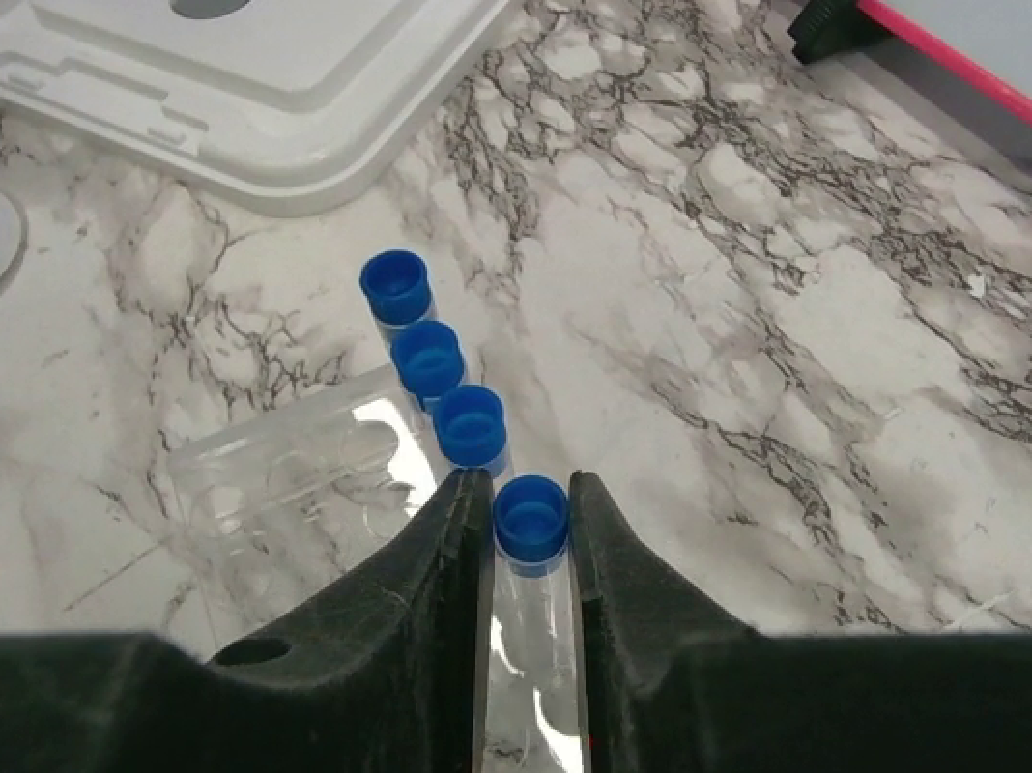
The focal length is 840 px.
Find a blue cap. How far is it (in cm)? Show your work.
Position in the image: (393, 273)
Endpoints: (381, 253), (415, 320)
Apparent span = √((415 - 381)² + (320 - 253)²) = 75 px
True span ≈ 1.5 cm
Distance = focal length · true span / apparent span = 840 · 1.5 / 75 = 16.8 cm
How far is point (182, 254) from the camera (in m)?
0.287
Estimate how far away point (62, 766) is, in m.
0.031
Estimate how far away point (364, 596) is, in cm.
8.9
